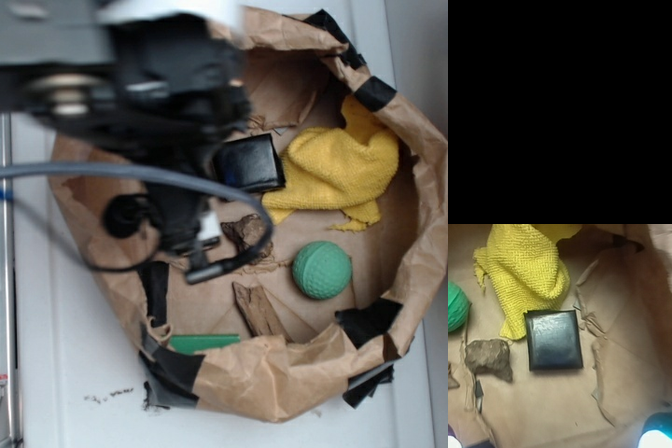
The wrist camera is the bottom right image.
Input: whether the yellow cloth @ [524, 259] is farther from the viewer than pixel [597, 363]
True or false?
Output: false
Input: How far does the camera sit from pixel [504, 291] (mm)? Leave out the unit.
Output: 181
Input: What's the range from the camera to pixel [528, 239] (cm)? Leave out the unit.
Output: 16.2
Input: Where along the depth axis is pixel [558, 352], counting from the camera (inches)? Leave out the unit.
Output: 7.0
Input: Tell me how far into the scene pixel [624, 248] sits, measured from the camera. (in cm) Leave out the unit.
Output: 20.7
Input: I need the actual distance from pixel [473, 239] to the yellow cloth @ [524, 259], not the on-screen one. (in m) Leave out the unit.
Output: 0.064
